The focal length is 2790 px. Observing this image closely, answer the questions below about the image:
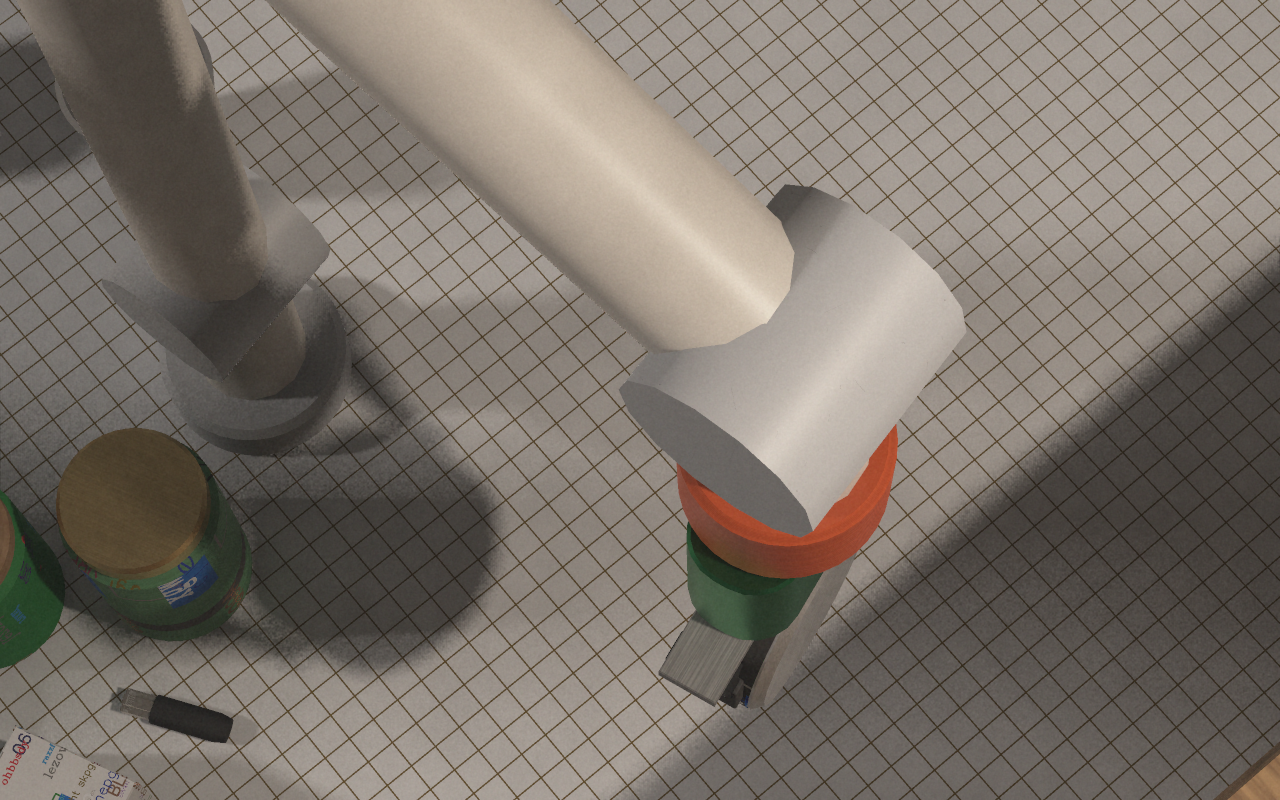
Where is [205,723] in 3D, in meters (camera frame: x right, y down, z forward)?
(-0.209, 0.156, 1.343)

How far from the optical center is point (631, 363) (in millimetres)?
1408

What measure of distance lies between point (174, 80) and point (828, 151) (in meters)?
0.50

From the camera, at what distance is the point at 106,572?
1.24 meters

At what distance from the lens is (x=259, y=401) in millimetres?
1366

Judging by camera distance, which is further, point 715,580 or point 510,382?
point 510,382

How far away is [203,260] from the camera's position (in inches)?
46.46

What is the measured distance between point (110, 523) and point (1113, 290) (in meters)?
0.52

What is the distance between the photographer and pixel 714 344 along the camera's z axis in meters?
0.79

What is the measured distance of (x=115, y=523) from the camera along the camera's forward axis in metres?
1.25

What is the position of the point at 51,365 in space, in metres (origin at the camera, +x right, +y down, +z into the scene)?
(-0.297, -0.017, 1.409)

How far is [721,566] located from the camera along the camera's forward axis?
0.92m

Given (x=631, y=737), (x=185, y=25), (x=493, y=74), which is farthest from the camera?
(x=631, y=737)

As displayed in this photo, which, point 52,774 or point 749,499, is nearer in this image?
point 749,499

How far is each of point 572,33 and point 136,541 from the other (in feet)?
1.76

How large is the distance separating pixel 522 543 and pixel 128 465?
0.716 feet

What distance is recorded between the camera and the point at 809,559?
0.90 metres

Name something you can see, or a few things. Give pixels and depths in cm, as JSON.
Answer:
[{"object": "jar", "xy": [154, 534], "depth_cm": 124.3}]
